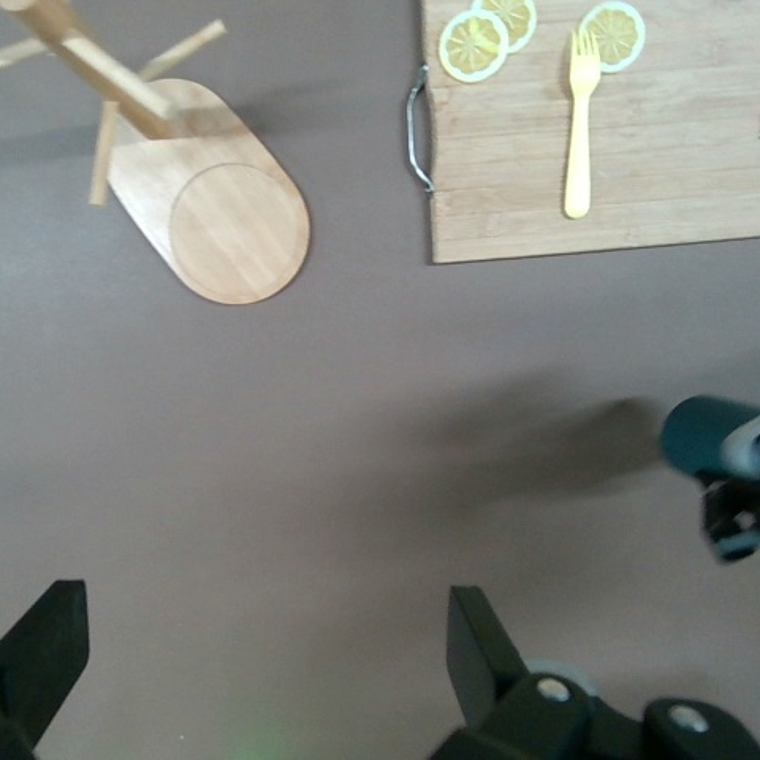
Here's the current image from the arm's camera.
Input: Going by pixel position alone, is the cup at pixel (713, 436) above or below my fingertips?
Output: above
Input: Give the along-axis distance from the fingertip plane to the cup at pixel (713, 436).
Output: approx. 27.6 cm
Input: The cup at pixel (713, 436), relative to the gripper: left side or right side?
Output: right
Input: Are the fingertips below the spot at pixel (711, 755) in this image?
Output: no
